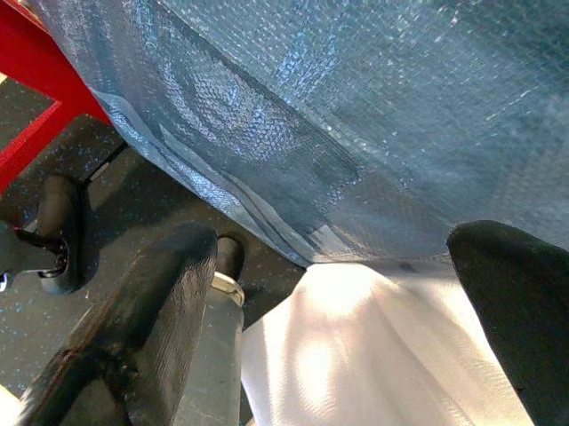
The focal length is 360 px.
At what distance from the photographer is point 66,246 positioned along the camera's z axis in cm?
58.1

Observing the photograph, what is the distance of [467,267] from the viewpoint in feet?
0.306

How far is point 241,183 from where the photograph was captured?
9.76 inches

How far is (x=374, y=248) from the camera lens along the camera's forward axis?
0.211 m

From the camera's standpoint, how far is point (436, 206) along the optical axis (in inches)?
5.48

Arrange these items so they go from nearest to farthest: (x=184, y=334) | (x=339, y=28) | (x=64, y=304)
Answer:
(x=184, y=334)
(x=339, y=28)
(x=64, y=304)

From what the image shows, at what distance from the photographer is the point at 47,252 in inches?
21.04

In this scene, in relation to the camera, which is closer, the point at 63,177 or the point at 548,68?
the point at 548,68

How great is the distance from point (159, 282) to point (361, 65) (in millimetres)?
84

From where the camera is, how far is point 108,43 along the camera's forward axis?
20.4 cm

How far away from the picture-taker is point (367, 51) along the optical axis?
10.3 cm

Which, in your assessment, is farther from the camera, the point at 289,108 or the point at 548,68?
the point at 289,108

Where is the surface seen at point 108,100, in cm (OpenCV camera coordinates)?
(-14.1, -8.7, 28.6)

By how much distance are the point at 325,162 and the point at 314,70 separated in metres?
0.047

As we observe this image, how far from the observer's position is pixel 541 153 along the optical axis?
10.0 cm

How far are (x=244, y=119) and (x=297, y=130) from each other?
3.0 cm

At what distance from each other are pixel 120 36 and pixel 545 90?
0.188m

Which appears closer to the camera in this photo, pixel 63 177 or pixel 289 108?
pixel 289 108

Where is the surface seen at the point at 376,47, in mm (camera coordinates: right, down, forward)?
(26, -46, 101)

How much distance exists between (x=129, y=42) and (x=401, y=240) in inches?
6.71

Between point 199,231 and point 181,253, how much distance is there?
0.053ft

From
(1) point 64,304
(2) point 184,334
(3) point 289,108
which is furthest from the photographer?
(1) point 64,304

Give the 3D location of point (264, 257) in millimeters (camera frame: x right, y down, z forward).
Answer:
(-36, 84, 620)
